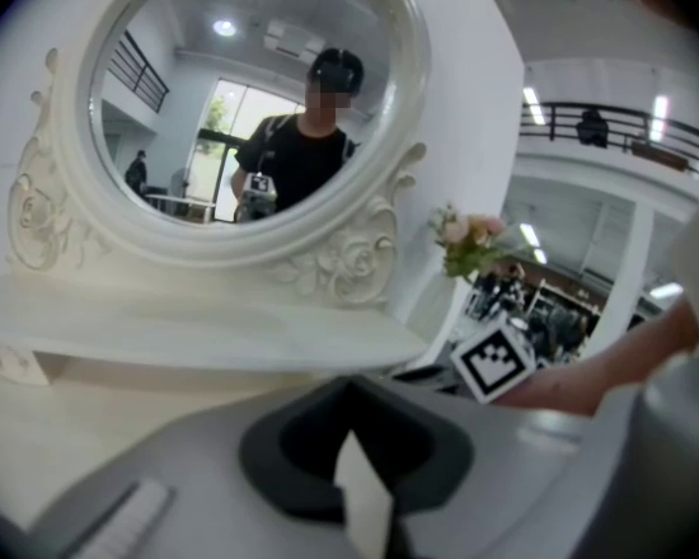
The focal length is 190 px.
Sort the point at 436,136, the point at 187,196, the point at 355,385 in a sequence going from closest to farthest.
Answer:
the point at 355,385
the point at 187,196
the point at 436,136

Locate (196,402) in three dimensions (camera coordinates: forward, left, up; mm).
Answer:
(174, 188, -151)

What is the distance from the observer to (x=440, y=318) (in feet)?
1.14

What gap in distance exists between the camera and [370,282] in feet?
1.14

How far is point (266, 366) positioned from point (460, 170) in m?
0.56

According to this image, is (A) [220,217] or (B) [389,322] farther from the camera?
(B) [389,322]

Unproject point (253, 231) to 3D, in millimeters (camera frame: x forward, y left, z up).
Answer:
(220, 119, 60)

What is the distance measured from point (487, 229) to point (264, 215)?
35.6 cm

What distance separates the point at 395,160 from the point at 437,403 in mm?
310

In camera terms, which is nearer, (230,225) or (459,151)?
(230,225)

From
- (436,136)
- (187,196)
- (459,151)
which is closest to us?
(187,196)

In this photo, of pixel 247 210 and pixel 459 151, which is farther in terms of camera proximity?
pixel 459 151

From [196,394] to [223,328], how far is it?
99mm

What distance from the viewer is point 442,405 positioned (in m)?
0.06

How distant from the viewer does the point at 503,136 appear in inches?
17.70

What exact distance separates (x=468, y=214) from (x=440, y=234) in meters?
0.22

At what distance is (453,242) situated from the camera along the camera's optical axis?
30.5 centimetres

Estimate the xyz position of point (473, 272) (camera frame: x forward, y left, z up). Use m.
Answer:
(0.340, -0.244, 0.014)

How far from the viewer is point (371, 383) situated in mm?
97

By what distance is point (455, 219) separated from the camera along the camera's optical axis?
32.4cm

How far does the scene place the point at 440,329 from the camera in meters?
0.36

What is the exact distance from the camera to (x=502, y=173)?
51.1 centimetres

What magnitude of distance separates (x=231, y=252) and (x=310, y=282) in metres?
0.12
